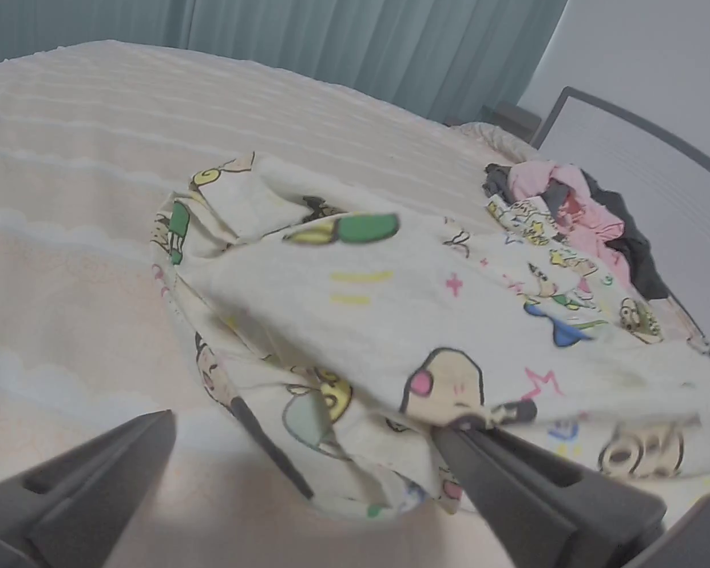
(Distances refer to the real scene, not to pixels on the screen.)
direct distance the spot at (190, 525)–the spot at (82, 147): 26.5 centimetres
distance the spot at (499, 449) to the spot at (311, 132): 39.5 centimetres
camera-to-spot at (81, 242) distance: 10.8 centimetres
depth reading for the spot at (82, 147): 15.9 centimetres
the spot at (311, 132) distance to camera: 36.6 centimetres
